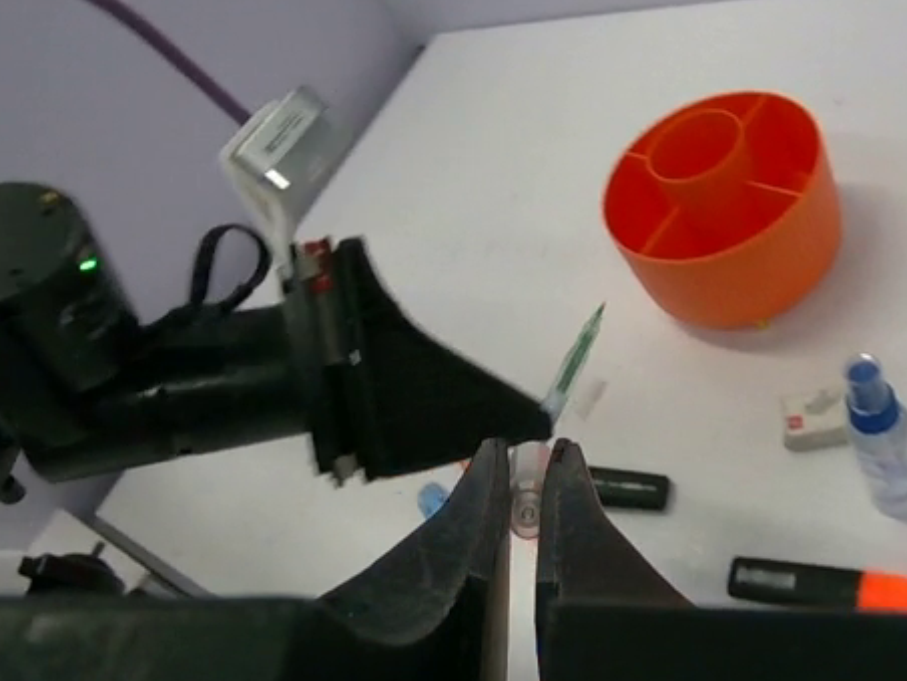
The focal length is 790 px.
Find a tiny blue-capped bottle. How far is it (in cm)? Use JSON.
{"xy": [881, 434], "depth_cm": 36.6}
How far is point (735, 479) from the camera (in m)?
0.489
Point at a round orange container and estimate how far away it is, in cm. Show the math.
Pixel: (721, 203)
Opposite edges: (675, 113), (787, 309)
Apparent span = √((787 − 675)² + (309 − 113)²) = 226 px
True span ≈ 14.7 cm
Depth = focal length × true span ÷ apparent span = 790 × 14.7 ÷ 226 = 51.4 cm
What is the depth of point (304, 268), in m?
0.301
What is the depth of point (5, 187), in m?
0.261
